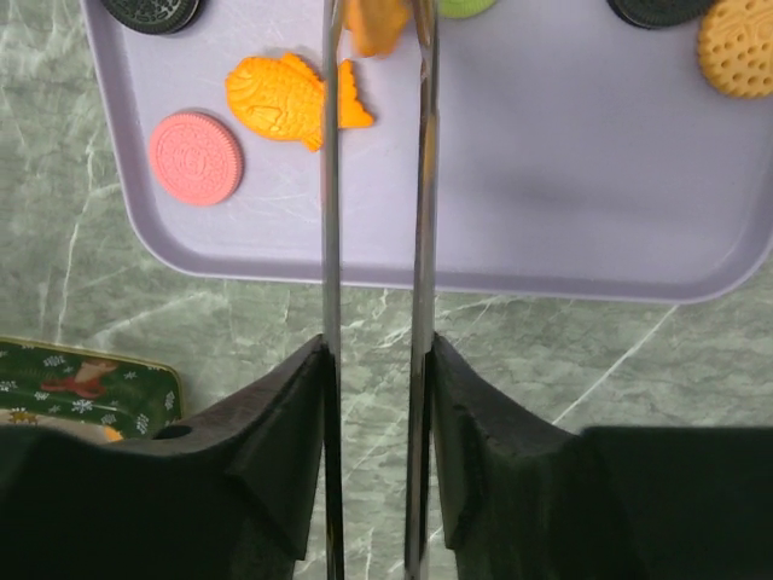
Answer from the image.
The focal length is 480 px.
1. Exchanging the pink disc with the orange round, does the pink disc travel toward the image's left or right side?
right
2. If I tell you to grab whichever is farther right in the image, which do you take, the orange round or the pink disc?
the orange round
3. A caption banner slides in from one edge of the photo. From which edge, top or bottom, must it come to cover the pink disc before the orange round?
bottom
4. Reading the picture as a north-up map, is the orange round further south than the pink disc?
no
